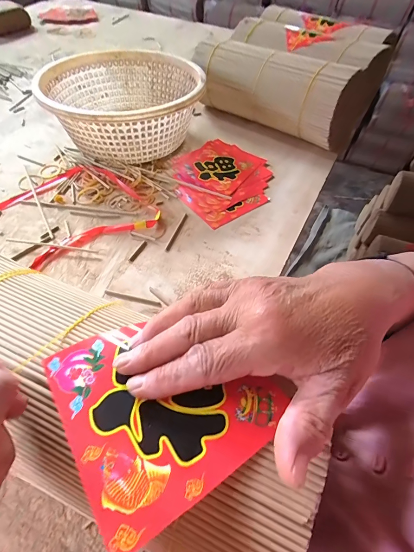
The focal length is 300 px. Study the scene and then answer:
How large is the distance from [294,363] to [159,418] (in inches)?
3.17

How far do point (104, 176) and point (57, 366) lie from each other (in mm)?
399

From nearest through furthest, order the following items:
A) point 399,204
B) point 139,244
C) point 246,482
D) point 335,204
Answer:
point 246,482 → point 139,244 → point 399,204 → point 335,204

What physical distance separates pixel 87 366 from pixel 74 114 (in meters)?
0.39

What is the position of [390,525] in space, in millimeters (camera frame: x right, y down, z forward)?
(105, 143, 174)

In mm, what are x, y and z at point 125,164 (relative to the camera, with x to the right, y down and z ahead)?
(-141, -193, 525)

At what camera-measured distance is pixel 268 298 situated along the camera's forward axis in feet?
0.55

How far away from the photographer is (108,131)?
1.516 ft

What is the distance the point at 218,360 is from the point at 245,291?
0.154ft

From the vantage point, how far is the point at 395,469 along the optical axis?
19.6 cm

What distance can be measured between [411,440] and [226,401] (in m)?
0.13

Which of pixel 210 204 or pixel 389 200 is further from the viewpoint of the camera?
pixel 389 200

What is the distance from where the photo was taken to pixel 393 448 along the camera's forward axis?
0.21 meters

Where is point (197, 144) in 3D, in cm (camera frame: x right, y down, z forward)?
(-2.0, -26.4, 60.9)

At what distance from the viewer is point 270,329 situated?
0.516 feet

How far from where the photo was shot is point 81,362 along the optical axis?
7.50 inches

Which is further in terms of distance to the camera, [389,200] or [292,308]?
[389,200]

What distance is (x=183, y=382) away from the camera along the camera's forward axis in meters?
0.16

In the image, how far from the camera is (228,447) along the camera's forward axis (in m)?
0.16

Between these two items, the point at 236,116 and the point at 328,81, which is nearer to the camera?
the point at 328,81

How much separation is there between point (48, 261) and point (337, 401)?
1.266 feet

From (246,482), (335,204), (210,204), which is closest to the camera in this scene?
(246,482)

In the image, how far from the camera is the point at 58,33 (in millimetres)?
924
